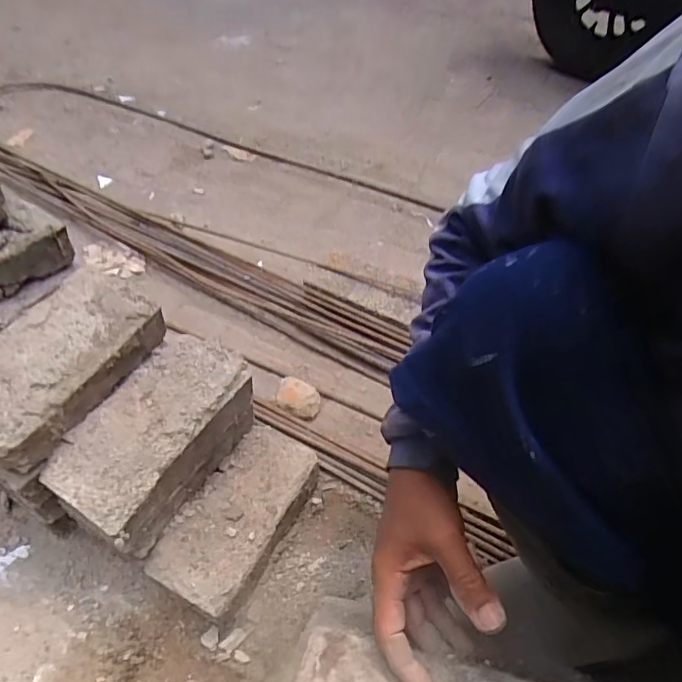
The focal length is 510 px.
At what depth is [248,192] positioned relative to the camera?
3.727ft

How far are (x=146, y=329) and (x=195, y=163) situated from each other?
799 mm

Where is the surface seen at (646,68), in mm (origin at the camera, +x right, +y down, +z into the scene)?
(136, -122, 229)

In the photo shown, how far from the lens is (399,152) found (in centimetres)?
126.5

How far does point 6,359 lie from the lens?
1.608 feet

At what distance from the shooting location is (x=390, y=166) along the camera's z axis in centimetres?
121.4

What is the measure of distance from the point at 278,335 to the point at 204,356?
294mm

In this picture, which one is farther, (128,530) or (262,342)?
(262,342)

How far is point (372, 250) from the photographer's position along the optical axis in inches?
40.12

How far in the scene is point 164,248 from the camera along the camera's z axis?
964mm

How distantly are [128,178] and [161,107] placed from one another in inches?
11.49

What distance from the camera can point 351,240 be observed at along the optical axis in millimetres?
1038

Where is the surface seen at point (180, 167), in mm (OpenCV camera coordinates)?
(-376, -405, 1202)

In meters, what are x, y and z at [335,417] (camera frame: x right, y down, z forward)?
(-0.008, 0.111, 0.749)

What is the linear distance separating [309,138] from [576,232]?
116.8 centimetres

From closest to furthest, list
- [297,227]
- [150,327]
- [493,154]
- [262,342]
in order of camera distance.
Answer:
[150,327] < [262,342] < [297,227] < [493,154]

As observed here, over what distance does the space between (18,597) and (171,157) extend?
0.96 m

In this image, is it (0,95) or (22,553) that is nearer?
(22,553)

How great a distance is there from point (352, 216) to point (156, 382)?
662 millimetres

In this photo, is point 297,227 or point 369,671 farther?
point 297,227

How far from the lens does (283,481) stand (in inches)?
24.00

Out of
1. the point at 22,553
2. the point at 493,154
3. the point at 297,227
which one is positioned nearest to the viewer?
the point at 22,553

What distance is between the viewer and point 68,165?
49.44 inches
